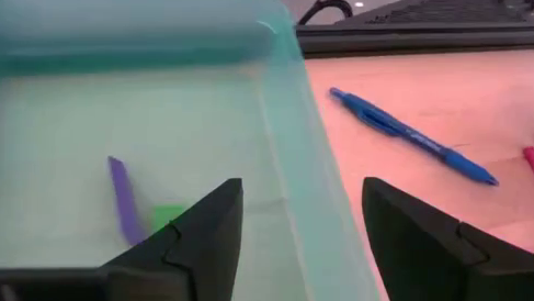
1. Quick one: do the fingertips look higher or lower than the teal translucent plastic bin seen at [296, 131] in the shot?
In the shot, the fingertips appear lower than the teal translucent plastic bin seen at [296, 131].
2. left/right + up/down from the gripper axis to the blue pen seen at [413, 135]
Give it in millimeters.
In the gripper's own frame, pointing the fingers straight at the blue pen seen at [413, 135] calls for a shift of 96 mm to the right and 37 mm down.
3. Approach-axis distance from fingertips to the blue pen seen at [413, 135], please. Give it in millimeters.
155 mm in the pointing direction.
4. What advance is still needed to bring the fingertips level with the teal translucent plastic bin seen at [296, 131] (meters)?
Roughly 0.145 m ahead of the tips.
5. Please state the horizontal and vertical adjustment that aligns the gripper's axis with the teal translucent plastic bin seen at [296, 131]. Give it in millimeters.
It's 7 mm to the right and 29 mm down.
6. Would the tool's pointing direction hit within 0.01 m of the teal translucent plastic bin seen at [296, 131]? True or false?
false
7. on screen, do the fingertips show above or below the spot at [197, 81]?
In the camera image, the fingertips are below the spot at [197, 81].
